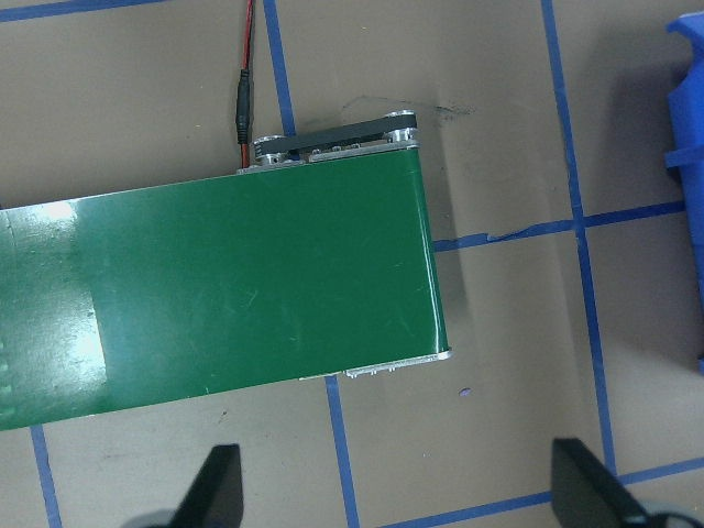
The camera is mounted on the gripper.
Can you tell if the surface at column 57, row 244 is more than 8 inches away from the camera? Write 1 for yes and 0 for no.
1
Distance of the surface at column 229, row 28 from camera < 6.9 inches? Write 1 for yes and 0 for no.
0
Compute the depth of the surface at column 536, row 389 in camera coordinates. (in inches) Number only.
17.8
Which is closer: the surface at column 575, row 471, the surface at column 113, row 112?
surface at column 575, row 471
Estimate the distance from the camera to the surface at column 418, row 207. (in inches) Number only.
14.6
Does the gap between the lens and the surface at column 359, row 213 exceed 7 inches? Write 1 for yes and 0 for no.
1
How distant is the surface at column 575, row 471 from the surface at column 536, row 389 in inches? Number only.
13.6
